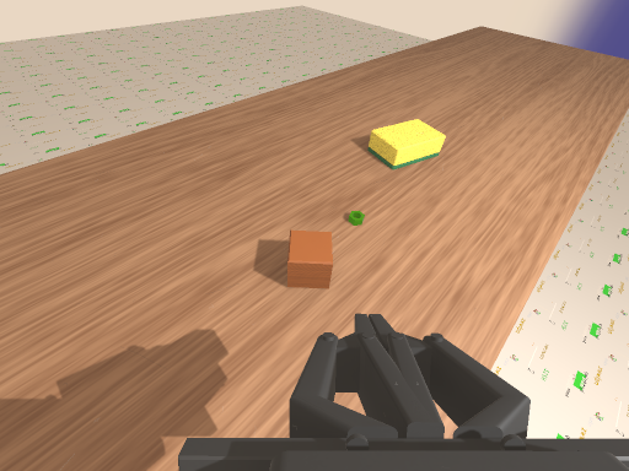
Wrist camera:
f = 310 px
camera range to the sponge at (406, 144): 0.424 metres
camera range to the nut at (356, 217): 0.361 metres
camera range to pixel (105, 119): 2.103 metres
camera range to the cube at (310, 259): 0.263 metres
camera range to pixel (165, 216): 0.343 metres
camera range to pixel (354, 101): 0.599 metres
